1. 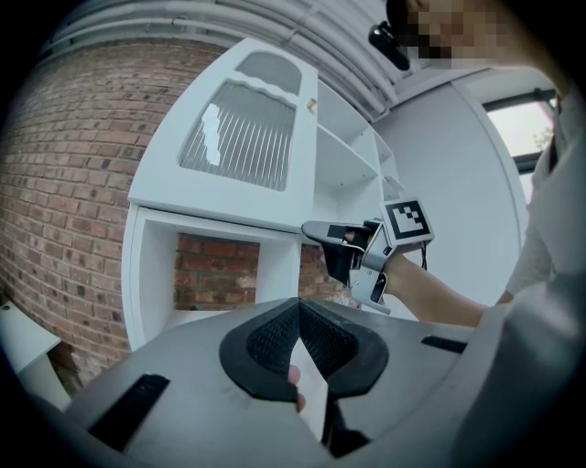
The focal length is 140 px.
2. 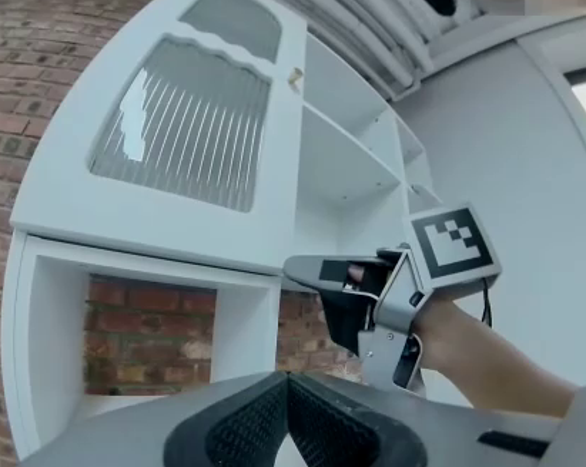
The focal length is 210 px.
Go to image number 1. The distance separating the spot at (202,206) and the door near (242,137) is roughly 14 cm.
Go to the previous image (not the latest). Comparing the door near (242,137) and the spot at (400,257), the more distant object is the door near (242,137).
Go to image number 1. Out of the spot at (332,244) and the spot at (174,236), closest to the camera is the spot at (332,244).
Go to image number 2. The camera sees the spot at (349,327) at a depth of 21 cm.
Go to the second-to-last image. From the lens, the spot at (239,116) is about 21 cm away.
